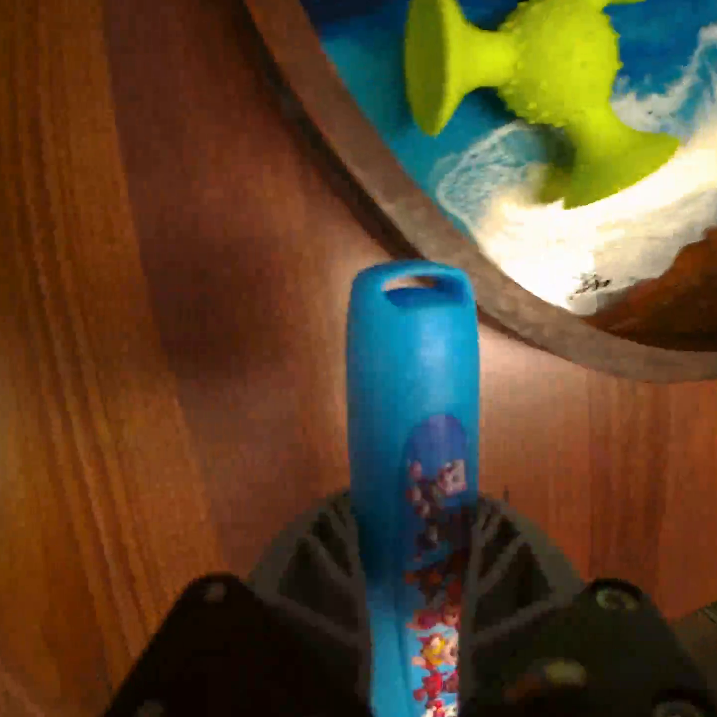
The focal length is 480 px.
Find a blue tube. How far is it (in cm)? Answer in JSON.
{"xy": [411, 395], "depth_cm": 9.9}
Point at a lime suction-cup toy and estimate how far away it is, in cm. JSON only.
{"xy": [543, 58], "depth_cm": 15.4}
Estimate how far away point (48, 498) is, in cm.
19.1
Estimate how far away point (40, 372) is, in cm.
18.1
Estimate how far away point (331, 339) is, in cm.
20.9
